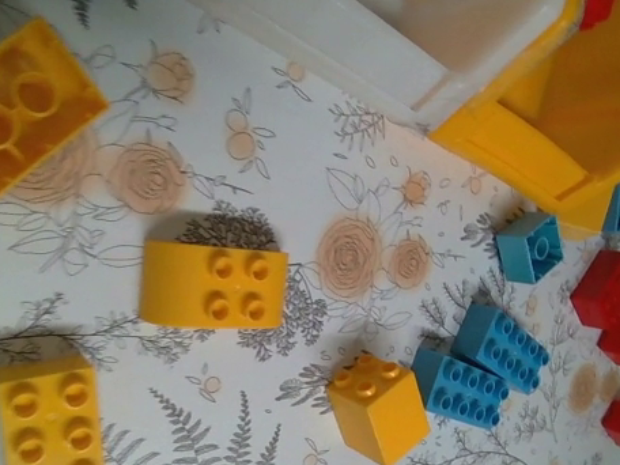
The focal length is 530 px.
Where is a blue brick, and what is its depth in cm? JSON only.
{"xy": [488, 340], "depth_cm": 30.0}
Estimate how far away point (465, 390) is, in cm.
29.5
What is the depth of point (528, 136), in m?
0.25
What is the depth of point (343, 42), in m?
0.19
